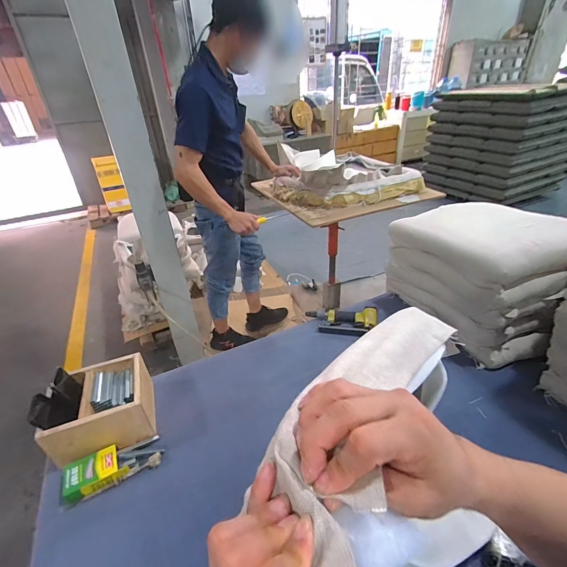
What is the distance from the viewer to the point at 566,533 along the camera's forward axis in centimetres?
26.0

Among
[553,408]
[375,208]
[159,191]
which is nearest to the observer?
[553,408]

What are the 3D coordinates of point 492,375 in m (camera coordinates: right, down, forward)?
(0.598, 0.261, 0.921)

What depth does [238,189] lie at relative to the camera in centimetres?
132.4

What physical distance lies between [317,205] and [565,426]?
3.563 ft

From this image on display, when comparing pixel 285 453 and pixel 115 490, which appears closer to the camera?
pixel 285 453

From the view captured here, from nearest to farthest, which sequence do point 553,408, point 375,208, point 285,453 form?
point 285,453
point 553,408
point 375,208

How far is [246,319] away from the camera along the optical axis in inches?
75.14

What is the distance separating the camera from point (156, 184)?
1.19 m

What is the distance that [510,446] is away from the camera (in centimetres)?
74.5

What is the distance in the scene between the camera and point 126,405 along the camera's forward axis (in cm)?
76.7

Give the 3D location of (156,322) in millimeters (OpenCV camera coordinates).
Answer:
(-887, 272, 2254)

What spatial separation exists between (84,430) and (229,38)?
1.23m

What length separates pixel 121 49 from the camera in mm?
960

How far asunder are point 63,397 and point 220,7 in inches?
49.42

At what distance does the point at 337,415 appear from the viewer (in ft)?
0.75

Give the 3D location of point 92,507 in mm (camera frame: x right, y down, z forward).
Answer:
(-402, 472, 679)

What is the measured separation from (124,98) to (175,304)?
0.83 meters

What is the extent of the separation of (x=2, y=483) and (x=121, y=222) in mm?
1733

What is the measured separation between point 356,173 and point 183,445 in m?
1.19

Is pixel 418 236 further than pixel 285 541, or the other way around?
pixel 418 236

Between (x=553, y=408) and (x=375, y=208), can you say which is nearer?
(x=553, y=408)

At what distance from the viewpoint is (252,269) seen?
1690 mm
